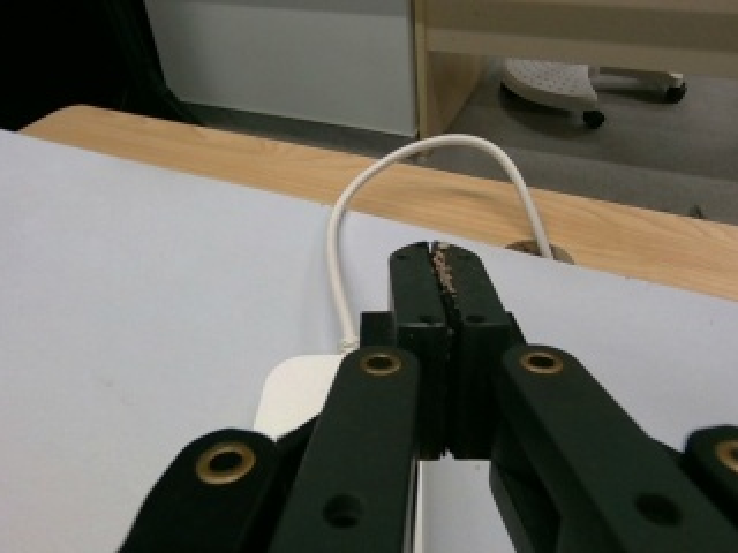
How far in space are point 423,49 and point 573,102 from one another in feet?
1.894

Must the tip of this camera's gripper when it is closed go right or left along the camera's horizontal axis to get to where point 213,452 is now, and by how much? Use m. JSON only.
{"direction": "left", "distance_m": 0.031}

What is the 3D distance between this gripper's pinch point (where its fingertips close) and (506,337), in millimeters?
34

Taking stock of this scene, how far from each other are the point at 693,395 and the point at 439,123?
4.854 feet

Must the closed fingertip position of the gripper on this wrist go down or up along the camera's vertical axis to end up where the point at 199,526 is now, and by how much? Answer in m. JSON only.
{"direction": "down", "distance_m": 0.019}

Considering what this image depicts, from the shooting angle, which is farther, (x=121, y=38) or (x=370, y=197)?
(x=121, y=38)

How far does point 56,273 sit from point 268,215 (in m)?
0.149

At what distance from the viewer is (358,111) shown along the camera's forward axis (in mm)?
1545

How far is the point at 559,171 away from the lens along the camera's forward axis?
1446 mm

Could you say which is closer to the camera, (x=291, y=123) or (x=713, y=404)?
(x=713, y=404)

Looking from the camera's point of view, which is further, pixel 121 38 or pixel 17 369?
pixel 121 38

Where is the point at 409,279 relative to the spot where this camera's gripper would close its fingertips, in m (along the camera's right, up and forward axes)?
(-0.005, 0.006, -0.015)

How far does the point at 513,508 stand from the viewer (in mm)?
71

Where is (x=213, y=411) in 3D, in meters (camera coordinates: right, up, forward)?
(-0.076, -0.066, 0.249)

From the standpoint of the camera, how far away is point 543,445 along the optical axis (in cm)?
6.0

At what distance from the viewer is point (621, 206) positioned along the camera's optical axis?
0.355 metres

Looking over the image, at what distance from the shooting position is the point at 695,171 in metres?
1.377

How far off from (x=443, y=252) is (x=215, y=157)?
0.420m

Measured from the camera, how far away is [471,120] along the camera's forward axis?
1.744 meters

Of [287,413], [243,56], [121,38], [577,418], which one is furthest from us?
[243,56]

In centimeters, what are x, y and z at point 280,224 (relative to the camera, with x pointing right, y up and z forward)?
(-6.4, 3.8, 36.5)

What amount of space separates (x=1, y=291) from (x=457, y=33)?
1276 millimetres

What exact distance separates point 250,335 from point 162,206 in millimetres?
176

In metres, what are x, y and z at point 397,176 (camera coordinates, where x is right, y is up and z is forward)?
(0.024, 0.083, 0.414)

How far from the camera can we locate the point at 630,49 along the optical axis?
1.176m

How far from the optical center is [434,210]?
1.231 ft

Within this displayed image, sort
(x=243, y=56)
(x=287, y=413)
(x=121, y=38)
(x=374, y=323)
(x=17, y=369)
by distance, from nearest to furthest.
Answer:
(x=374, y=323)
(x=287, y=413)
(x=17, y=369)
(x=121, y=38)
(x=243, y=56)
